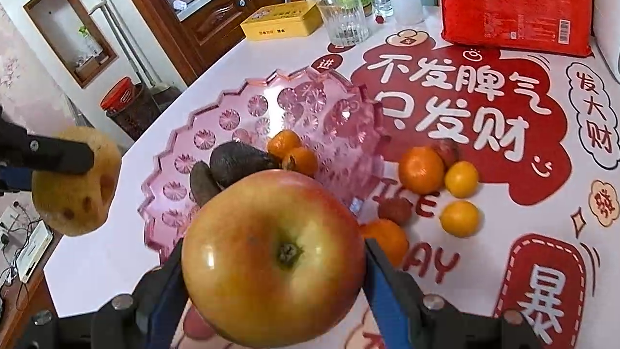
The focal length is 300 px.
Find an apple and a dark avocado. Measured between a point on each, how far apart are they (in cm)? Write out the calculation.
Apple: at (272, 254), depth ≈ 8.8 cm
Dark avocado: at (234, 160), depth ≈ 32.4 cm
Difference in the image plane ≈ 5.6 cm
Depth difference = 32.4 - 8.8 = 23.6 cm
Total distance = √(difference in the image plane² + depth difference²) = √(5.6² + 23.6²) = 24.3 cm
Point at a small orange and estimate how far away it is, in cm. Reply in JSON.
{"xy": [422, 169], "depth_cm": 25.2}
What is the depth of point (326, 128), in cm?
34.4
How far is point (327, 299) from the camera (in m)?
0.084
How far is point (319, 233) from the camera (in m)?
0.091
